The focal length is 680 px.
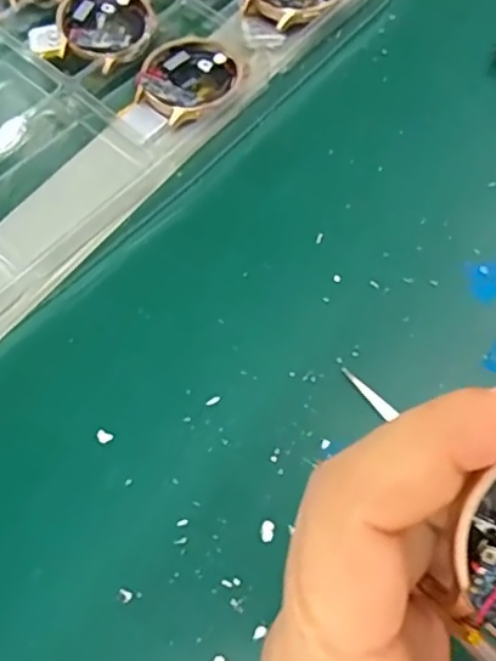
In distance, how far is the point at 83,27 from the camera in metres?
0.320

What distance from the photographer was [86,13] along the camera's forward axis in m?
0.323

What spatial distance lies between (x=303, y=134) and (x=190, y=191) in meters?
0.055

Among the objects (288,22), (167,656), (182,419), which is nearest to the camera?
(167,656)

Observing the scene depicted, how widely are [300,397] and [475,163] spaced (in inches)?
5.01

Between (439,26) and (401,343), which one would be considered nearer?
(401,343)

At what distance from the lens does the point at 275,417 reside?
24.4 centimetres

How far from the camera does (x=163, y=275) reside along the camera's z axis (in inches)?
10.61

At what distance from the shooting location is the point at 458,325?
9.92 inches

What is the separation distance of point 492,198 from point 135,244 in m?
0.148

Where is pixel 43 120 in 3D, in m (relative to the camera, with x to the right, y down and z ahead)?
(-0.091, -0.093, 0.301)

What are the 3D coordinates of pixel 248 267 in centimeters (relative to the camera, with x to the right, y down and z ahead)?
(0.0, -2.5, 26.9)

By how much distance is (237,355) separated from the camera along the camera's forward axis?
0.254 meters

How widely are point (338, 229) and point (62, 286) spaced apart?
0.112 meters

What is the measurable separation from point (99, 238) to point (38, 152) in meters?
0.055

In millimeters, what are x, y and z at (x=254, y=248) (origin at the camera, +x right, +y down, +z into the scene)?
(3, -33, 273)

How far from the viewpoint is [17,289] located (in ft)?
0.884

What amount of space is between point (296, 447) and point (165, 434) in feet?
0.152

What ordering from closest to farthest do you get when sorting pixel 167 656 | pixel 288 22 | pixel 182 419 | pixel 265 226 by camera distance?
1. pixel 167 656
2. pixel 182 419
3. pixel 265 226
4. pixel 288 22

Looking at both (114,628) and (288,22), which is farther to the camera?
(288,22)

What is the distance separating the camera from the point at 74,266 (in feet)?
0.899

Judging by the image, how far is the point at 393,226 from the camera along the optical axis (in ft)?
0.892
